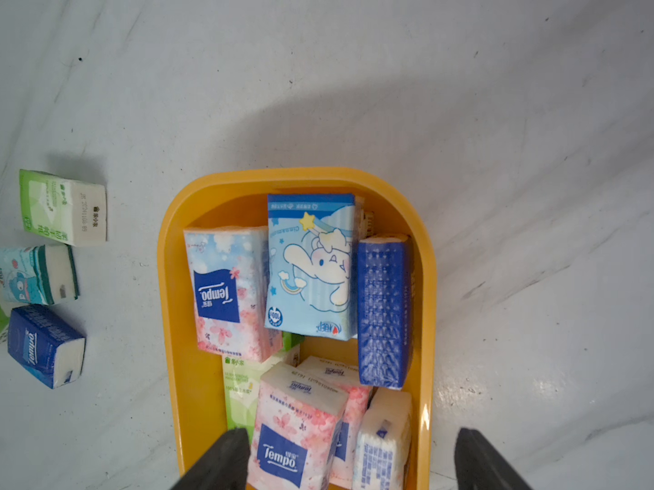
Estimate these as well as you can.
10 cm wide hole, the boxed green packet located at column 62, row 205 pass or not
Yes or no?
yes

